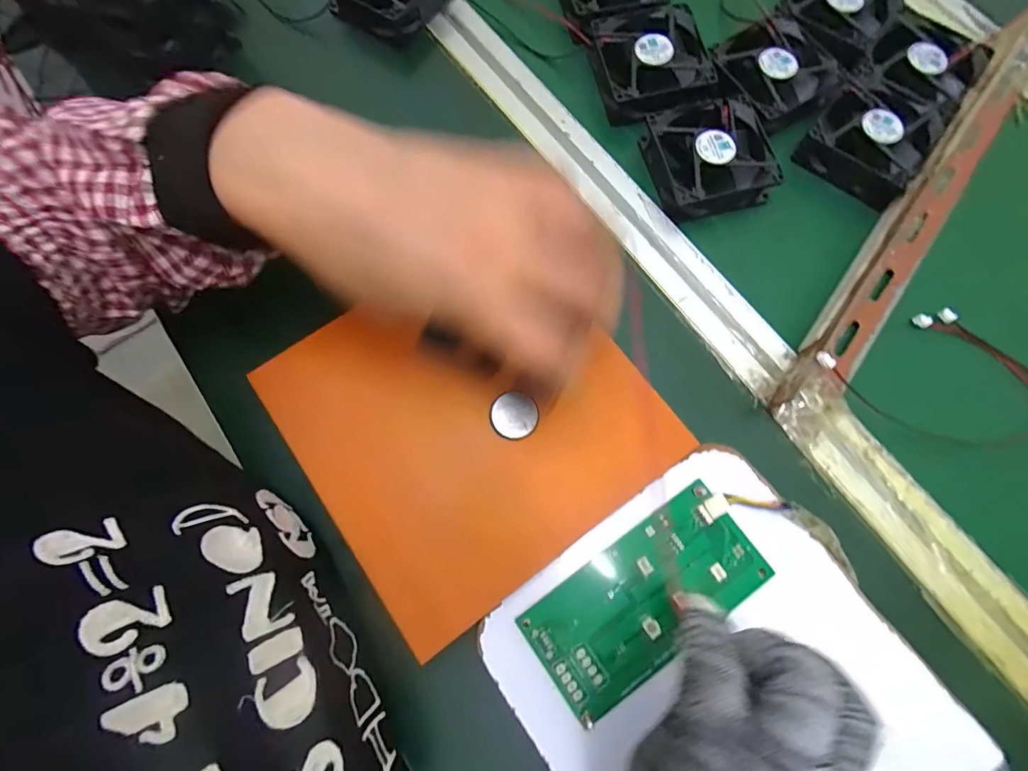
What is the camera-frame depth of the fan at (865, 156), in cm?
34.1
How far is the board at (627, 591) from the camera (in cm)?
25.5
